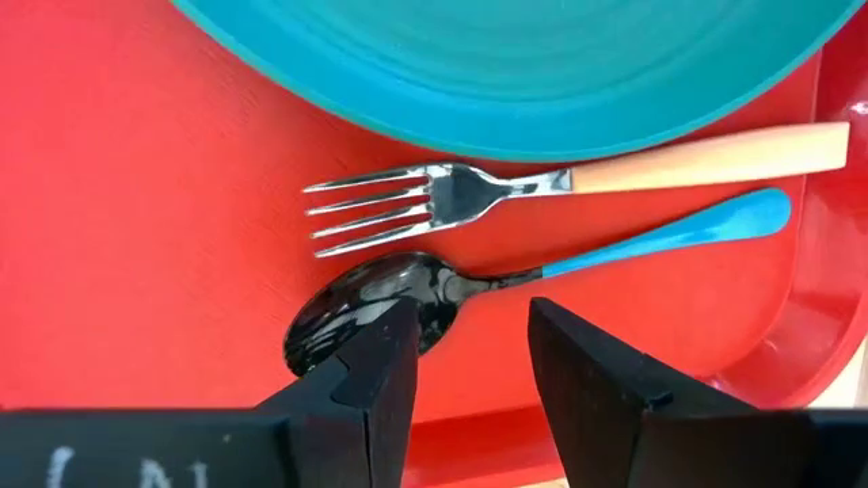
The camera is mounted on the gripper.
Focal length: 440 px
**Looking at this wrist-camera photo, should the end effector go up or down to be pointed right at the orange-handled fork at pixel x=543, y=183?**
Up

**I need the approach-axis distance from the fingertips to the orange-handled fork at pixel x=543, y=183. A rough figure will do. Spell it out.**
Six centimetres

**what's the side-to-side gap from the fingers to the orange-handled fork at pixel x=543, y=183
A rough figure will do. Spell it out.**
Right by three centimetres

